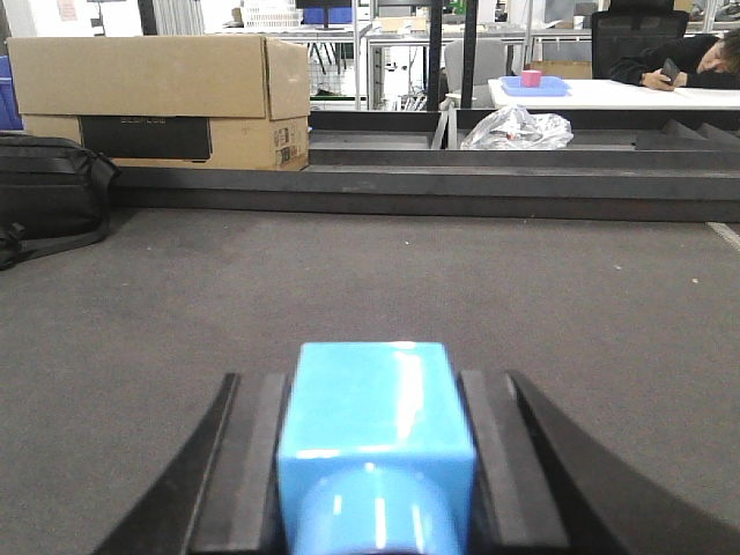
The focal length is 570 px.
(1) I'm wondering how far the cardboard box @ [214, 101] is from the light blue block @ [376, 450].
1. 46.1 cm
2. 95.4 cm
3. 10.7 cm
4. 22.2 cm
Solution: 2
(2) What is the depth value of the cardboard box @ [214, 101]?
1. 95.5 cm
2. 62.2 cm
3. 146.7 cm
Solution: 1
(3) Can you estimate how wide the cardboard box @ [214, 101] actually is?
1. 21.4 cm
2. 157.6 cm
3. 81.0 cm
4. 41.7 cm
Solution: 1
